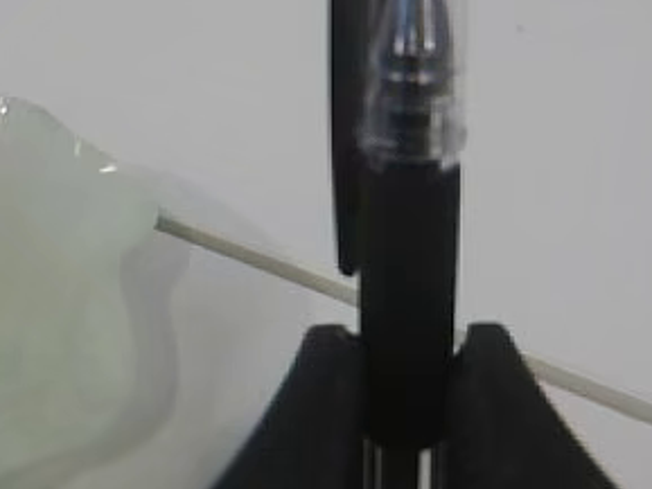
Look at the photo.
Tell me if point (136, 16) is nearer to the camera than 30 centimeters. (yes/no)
No.

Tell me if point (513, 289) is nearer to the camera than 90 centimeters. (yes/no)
Yes.

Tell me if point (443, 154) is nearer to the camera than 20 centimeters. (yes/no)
Yes.

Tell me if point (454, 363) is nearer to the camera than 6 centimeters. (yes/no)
No.

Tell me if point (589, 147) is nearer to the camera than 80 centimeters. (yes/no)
Yes.

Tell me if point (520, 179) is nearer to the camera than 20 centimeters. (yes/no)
No.

